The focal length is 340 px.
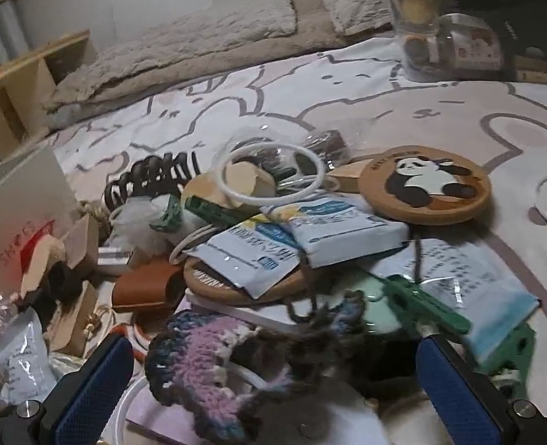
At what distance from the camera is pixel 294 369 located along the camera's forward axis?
11.4cm

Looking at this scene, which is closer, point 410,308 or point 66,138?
point 410,308

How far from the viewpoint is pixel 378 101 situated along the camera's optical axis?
0.411 m

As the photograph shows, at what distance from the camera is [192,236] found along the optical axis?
0.703ft

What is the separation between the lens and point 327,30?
2.439 feet

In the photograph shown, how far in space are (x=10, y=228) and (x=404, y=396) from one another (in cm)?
37.3

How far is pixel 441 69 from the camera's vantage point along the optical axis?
423 mm

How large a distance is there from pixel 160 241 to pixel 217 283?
0.092 metres

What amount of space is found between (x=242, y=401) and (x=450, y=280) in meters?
0.111

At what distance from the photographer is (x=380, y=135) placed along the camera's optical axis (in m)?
0.336

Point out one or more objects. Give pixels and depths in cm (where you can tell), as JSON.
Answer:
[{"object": "wooden shelf", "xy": [23, 89], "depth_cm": 92.0}, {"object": "clear plastic bin", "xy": [486, 13]}, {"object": "panda coaster", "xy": [423, 184], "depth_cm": 20.7}]

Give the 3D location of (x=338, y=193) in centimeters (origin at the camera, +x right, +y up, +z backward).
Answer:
(4.9, 2.2, -25.0)

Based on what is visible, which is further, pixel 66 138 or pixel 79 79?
pixel 79 79

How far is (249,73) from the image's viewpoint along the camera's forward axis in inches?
25.96

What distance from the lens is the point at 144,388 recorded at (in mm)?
157

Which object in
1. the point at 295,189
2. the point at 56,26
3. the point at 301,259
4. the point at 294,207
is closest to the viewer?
the point at 301,259

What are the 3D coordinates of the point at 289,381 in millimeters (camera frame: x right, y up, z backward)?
(6, -57, -112)

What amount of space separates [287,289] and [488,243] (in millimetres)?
129
